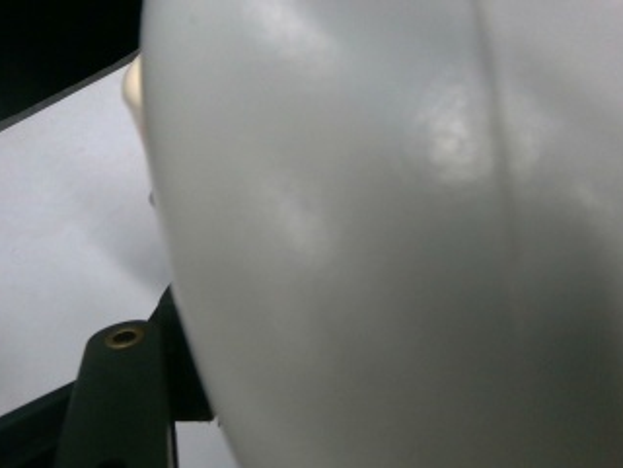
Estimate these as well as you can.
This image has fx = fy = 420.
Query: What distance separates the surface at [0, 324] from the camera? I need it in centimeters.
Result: about 32.7 cm
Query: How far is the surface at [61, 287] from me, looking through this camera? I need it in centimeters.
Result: about 34.7 cm
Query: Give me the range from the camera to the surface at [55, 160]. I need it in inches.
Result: about 16.8 in
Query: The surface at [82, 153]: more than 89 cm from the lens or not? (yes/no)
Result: no
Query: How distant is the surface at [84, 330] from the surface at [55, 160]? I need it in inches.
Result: about 7.8 in
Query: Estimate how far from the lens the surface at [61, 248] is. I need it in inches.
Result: about 14.5 in
